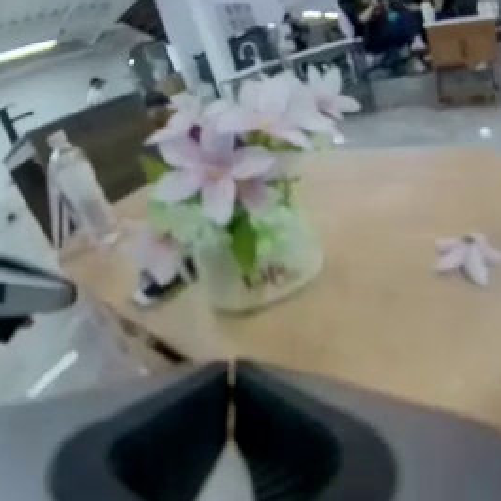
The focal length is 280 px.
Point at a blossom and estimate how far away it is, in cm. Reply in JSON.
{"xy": [212, 167], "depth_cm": 18.1}
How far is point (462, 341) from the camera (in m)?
0.162
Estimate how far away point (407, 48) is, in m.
2.740
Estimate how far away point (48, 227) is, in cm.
147.6
